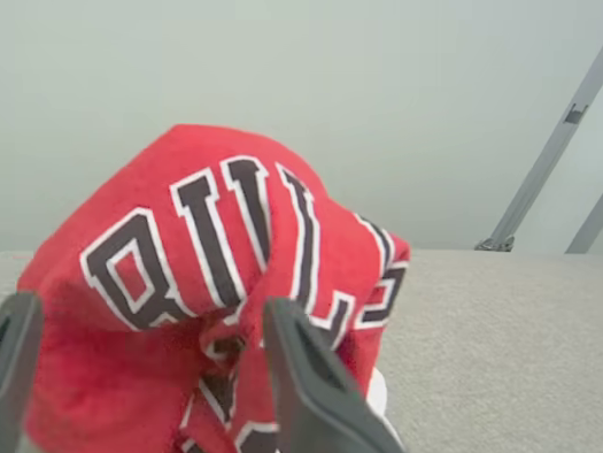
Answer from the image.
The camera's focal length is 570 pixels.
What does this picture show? A crumpled red cloth with black, white-edged lettering sits on a grey surface in front of a pale wall, with blurry gripper fingers in the foreground.
distance from camera to the point at x=174, y=30, in meters? I'd estimate 0.638 metres.
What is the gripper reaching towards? A red cloth with lettering
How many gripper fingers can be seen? Two
Can you estimate how far the jersey at x=209, y=331 is from the point at x=123, y=196, in meters? They're about 0.048 metres apart.
